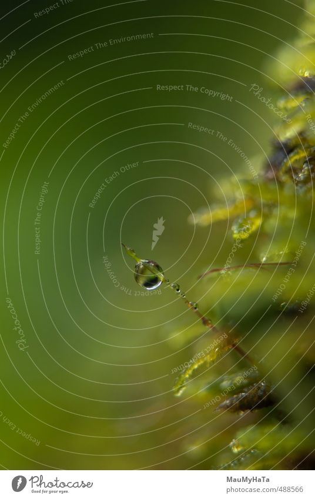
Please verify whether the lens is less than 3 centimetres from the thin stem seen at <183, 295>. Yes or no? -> No
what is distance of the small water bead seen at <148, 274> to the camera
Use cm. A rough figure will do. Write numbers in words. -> Six centimetres
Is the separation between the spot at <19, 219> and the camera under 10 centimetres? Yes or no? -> Yes
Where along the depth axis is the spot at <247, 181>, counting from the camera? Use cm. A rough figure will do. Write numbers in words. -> Six centimetres
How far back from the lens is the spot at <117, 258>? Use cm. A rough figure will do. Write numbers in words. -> Six centimetres
